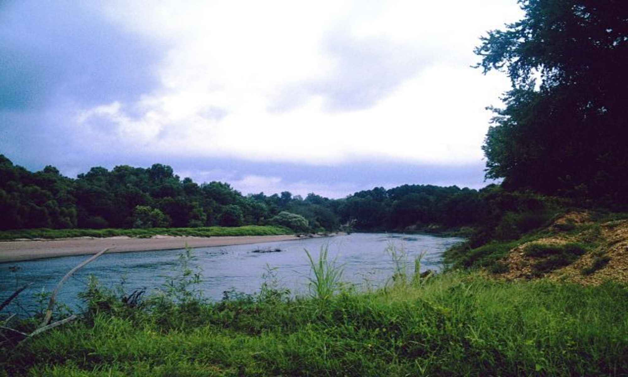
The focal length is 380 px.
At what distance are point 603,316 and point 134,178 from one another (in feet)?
225

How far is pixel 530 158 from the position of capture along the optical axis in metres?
16.6

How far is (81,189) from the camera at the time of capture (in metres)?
44.3

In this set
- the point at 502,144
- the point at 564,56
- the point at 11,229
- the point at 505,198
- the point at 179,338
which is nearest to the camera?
the point at 179,338

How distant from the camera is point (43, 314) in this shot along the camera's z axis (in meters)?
5.32

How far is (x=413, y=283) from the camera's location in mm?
5457

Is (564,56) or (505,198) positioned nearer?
(564,56)

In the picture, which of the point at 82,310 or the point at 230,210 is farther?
the point at 230,210

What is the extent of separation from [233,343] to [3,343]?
2642mm

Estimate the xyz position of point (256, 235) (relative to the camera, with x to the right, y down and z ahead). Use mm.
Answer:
(-9076, 7354, 59219)

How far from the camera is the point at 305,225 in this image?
7575 centimetres

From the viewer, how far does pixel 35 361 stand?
393 centimetres

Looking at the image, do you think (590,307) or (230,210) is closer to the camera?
(590,307)

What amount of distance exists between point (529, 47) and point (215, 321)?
13.1m

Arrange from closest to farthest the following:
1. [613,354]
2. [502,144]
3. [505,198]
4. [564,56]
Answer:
[613,354]
[564,56]
[502,144]
[505,198]

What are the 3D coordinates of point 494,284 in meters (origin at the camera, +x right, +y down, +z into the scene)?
(3.23, 1.72, 6.79)

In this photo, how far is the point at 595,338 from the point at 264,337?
330 centimetres

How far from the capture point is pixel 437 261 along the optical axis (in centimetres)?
1875

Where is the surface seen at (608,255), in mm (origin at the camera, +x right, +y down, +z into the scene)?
(5871, 1337, 7539)

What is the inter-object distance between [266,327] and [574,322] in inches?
139

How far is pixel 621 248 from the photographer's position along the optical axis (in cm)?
761

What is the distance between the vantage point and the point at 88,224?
1602 inches

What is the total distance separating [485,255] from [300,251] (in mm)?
19373
